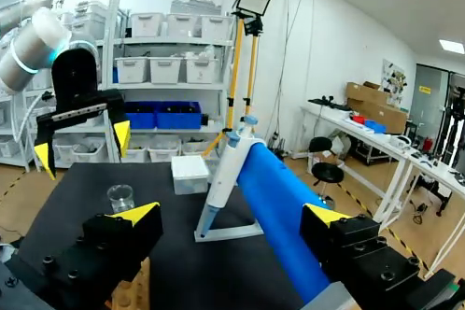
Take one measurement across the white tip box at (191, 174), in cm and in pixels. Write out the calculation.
Physical size ~ 10.8 cm
Endpoints: (171, 176), (209, 173)
Size in pixels = sqrt((209 - 171)**2 + (176 - 173)**2) = 38 px
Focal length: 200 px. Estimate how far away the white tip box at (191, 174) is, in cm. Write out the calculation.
Distance = focal length * physical size / size in pixels = 200 * 10.8 / 38 = 56.8 cm
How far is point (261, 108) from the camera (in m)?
2.567
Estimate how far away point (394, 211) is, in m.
1.463
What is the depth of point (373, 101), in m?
2.692
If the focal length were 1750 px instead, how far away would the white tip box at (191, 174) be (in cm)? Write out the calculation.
Distance = focal length * physical size / size in pixels = 1750 * 10.8 / 38 = 497.4 cm
